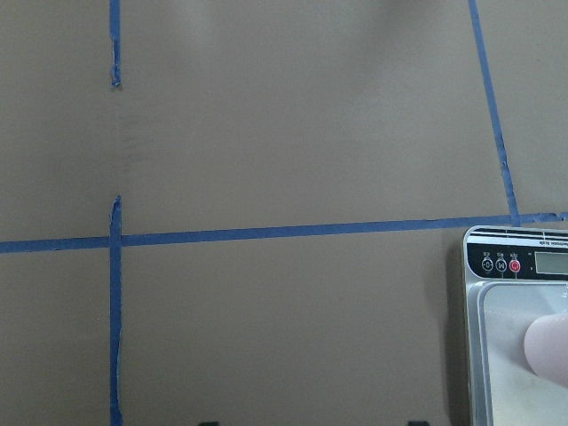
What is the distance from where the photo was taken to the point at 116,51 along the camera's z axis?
403 millimetres

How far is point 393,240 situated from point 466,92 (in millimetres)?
193

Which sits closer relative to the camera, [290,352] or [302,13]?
[290,352]

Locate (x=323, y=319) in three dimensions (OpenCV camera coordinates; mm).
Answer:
(36, 97, 385)

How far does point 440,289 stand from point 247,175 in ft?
0.727

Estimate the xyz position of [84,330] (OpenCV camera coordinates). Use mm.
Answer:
(-170, 98, 351)

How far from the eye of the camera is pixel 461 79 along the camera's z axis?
0.460m

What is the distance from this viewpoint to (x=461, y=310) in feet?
1.339

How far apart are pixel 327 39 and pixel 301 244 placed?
22.4cm

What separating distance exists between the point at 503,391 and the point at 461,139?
0.252m

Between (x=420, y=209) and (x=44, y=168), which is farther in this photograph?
(x=420, y=209)

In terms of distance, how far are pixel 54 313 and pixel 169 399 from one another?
122mm

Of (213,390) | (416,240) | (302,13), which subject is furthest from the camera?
(302,13)

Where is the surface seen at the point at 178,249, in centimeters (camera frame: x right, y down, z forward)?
(-9.6, 3.1, 37.7)

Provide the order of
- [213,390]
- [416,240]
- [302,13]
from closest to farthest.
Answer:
1. [213,390]
2. [416,240]
3. [302,13]

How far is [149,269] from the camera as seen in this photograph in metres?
0.369

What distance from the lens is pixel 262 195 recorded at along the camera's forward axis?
0.399 meters

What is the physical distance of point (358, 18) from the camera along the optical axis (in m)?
0.455

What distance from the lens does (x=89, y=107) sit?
38.8 cm

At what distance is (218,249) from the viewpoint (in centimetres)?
38.2

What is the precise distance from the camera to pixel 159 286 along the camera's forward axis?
1.207 ft

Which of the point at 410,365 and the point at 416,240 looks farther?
the point at 416,240

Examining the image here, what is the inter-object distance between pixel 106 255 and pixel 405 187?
294mm
